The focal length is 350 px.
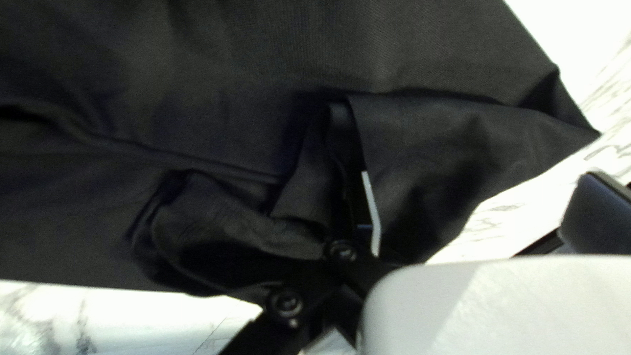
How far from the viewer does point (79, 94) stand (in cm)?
11.1

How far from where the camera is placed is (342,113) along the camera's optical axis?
0.458ft

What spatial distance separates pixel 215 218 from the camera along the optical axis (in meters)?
0.164

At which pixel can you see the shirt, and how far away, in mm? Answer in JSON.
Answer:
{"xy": [197, 123], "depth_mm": 134}

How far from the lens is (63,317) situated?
232 mm

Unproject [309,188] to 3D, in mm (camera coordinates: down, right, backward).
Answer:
(1, -4, -163)

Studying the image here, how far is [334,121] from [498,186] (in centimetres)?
9.6

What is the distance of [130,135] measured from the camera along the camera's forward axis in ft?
0.414

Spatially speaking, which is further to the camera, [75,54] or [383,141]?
[383,141]

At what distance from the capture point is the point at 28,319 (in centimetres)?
22.2

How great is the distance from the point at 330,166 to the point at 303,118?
2.5 cm

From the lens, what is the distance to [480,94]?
0.555 feet

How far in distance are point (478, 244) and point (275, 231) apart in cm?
25.6

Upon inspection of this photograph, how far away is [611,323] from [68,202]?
0.170m

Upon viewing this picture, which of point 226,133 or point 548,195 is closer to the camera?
point 226,133

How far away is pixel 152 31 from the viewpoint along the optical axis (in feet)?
0.344

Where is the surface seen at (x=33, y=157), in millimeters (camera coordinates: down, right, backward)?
(-10, -100, -127)

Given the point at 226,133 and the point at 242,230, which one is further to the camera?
the point at 242,230
